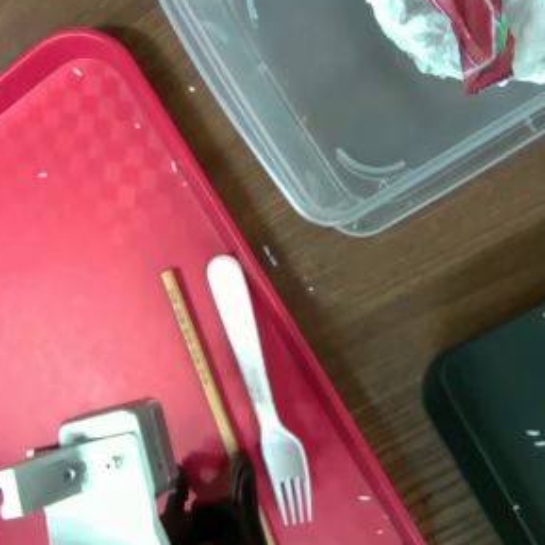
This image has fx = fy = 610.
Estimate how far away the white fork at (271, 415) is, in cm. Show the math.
True size ~ 16.4 cm
Edge pixels: (222, 255), (304, 521)
Size in pixels = sqrt((304 - 222)**2 + (521 - 255)**2) = 278 px
Depth = focal length * true size / size in pixels = 610 * 16.4 / 278 = 36.0 cm
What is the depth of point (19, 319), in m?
0.403
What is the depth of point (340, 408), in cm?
34.2
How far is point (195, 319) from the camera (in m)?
0.373
